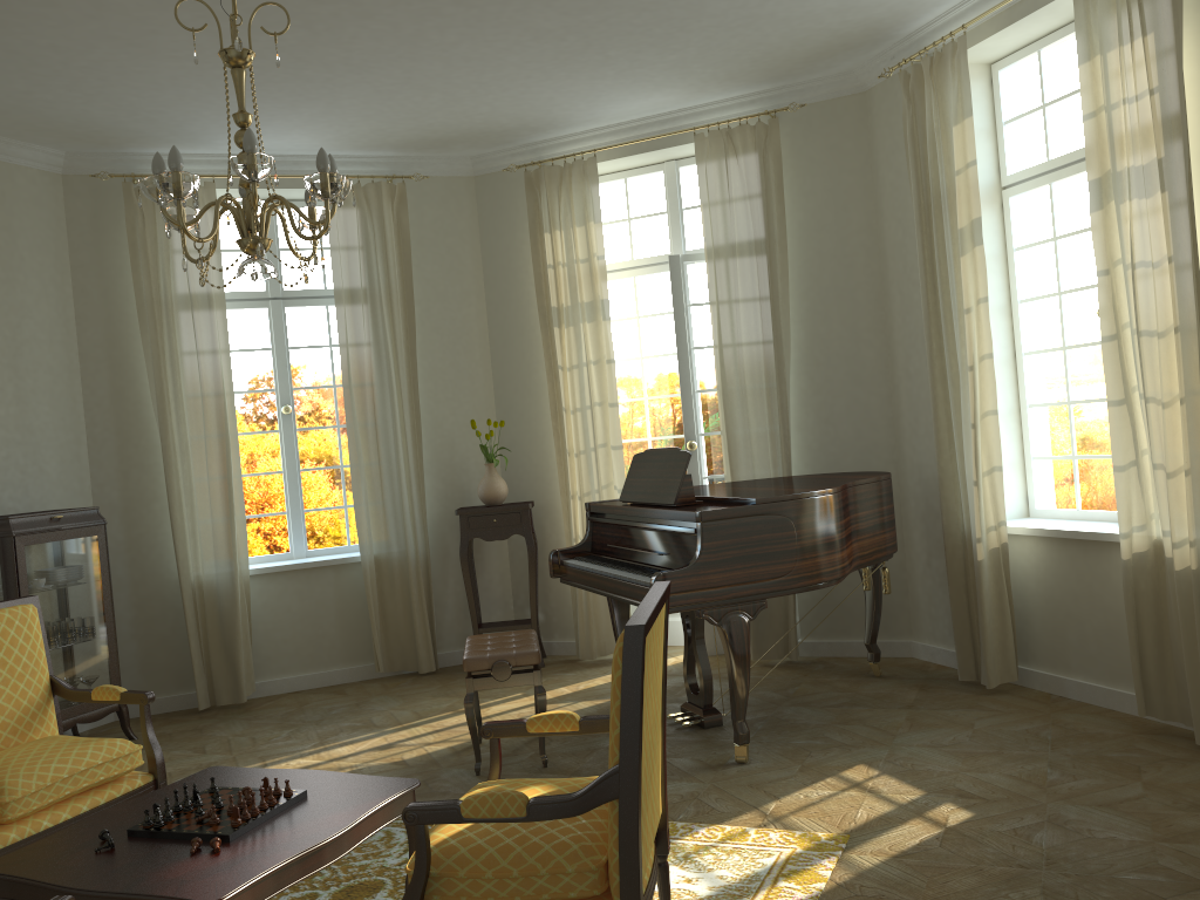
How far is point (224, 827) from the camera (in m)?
3.091
